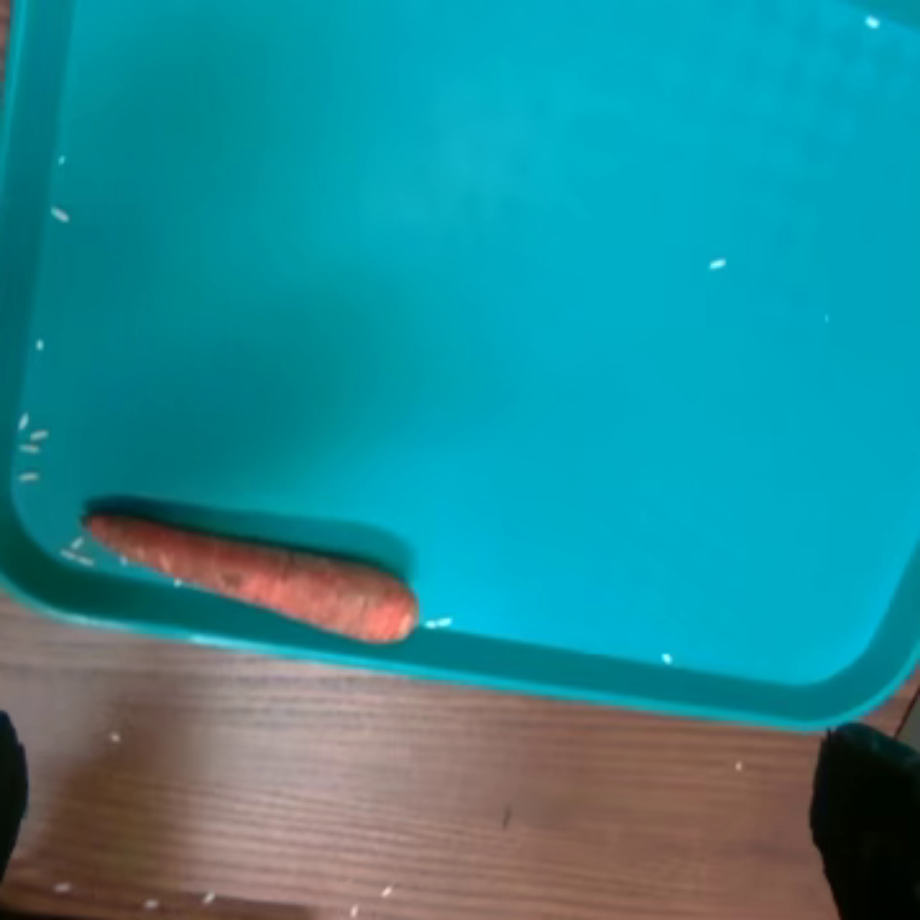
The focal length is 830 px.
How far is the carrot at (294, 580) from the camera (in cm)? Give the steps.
Actual size ≈ 12.5 cm
Edges: (95, 514), (415, 621)
Size in the image = sqrt((415 - 95)^2 + (621 - 514)^2) = 337 px
Distance from the camera = focal length * actual size / size in the image = 830 * 12.5 / 337 = 30.8 cm
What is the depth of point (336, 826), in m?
0.380
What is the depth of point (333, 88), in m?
0.277
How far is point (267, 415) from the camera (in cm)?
31.0
